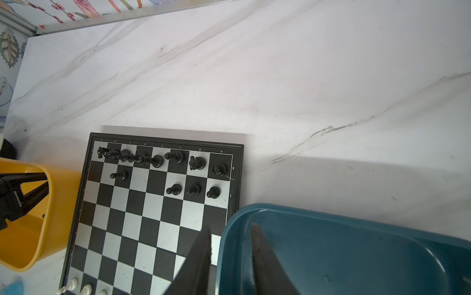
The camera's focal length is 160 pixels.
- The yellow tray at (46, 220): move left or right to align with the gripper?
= right
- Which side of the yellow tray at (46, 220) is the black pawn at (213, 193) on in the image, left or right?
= right
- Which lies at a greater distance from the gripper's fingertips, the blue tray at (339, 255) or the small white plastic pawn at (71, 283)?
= small white plastic pawn
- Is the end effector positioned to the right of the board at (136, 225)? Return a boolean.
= True
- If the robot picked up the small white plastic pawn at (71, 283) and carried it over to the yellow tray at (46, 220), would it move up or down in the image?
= up
